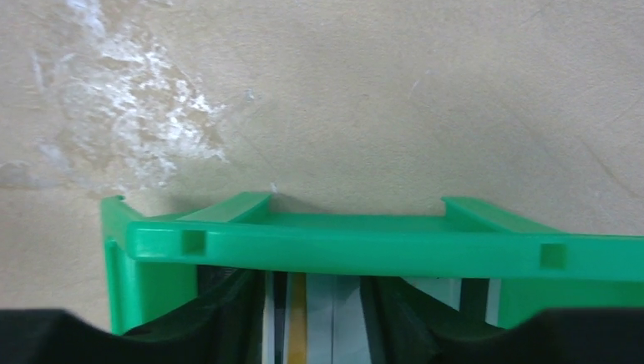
| the point at <477, 204> camera depth | 5.7 inches |
| viewer distance to the point at <236, 179> | 6.6 inches |
| Euclidean the point at <477, 204>–the point at <278, 290> | 3.5 inches |
| the point at <254, 255>/the point at <326, 66> farther from lens | the point at <326, 66> |
